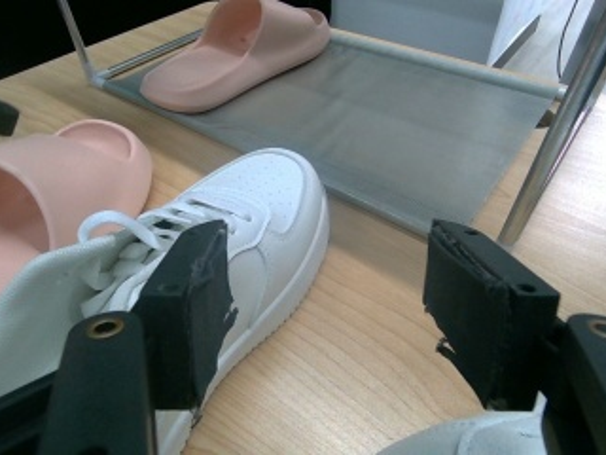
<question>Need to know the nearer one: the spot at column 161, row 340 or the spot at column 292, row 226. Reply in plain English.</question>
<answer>Between the spot at column 161, row 340 and the spot at column 292, row 226, the one more in the foreground is the spot at column 161, row 340.</answer>
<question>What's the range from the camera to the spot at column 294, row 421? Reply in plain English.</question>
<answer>Looking through the camera, the spot at column 294, row 421 is about 21.2 cm away.</answer>
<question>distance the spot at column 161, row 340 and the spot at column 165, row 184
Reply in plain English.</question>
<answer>Taking depth into account, the spot at column 161, row 340 and the spot at column 165, row 184 are 29.7 cm apart.</answer>
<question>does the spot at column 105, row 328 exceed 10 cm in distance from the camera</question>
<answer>no</answer>
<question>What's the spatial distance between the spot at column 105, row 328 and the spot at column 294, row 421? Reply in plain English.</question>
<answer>The segment joining the spot at column 105, row 328 and the spot at column 294, row 421 has a length of 16.9 cm.</answer>
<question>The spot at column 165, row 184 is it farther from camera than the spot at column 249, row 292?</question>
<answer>yes</answer>
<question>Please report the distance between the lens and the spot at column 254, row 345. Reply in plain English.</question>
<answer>The depth at the spot at column 254, row 345 is 22.9 cm.</answer>
